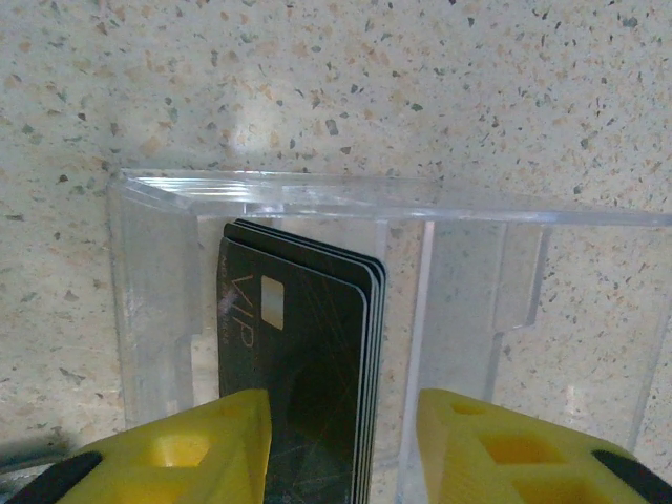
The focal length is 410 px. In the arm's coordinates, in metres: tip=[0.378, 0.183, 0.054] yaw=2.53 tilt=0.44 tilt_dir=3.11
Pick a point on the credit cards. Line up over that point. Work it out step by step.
Credit cards: at (306, 347)
Going straight down, the gripper lands at: (343, 408)
Offset right in the image ≈ -0.009 m
Offset up in the image ≈ 0.018 m
Image right, in the arm's axes = (cos(yaw), sin(yaw)) = (cos(2.53), sin(2.53)) = (-0.819, 0.574)
Image up, in the arm's axes = (-sin(yaw), cos(yaw)) = (-0.574, -0.819)
Move = offset right × image right + offset up × image up = -0.009 × (-0.819, 0.574) + 0.018 × (-0.574, -0.819) = (-0.003, -0.020) m
Target = tip + move = (0.378, 0.183) + (-0.003, -0.020) = (0.375, 0.163) m
Distance to move = √((-0.003)² + (-0.020)²) = 0.02022 m
Lined up to begin with (within 0.02 m)? 0.02022 ≥ 0.02, so no
